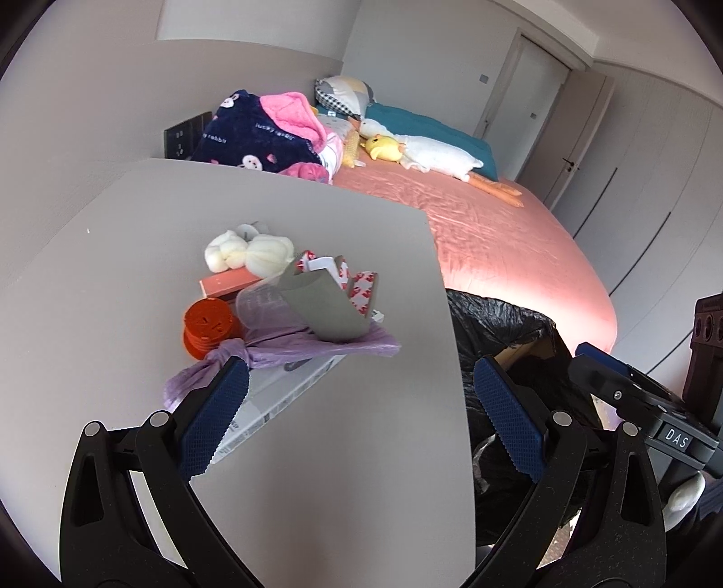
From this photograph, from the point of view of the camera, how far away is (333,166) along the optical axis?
0.790 metres

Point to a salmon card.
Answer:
(226, 285)

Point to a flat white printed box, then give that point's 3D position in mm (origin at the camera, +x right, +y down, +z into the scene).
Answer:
(271, 403), at (-51, 63, 140)

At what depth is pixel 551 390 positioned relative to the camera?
41.4cm

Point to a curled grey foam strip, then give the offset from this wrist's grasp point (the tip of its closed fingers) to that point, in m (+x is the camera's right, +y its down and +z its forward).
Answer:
(323,308), offset (-0.020, -0.025, 0.013)

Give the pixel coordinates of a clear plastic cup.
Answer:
[267,308]

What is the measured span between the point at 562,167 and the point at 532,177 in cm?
56.9

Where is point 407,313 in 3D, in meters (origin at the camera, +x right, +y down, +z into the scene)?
(0.041, 0.023, 0.257)

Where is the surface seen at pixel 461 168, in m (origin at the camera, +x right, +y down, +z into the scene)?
(0.576, -0.705, 1.459)

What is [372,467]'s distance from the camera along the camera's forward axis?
0.502ft

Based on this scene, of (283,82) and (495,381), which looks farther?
(283,82)

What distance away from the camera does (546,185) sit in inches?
91.81

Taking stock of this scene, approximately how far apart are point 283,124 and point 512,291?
88.2 cm

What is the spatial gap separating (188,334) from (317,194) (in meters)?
0.269

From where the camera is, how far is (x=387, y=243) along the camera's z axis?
0.326 m

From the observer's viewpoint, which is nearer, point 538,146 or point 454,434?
point 454,434

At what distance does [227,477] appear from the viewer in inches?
4.81

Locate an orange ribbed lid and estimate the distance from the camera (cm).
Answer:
(209, 328), 15.4 cm

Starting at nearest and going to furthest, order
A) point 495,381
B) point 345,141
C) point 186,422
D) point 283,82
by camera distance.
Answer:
point 186,422
point 495,381
point 283,82
point 345,141

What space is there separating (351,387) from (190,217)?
25.1 centimetres

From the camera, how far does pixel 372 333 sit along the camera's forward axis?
178 millimetres

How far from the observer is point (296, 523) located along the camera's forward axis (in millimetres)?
115

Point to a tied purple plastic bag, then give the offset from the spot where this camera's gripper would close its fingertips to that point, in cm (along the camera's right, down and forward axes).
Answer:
(280, 351), offset (-4.6, 0.1, 2.0)
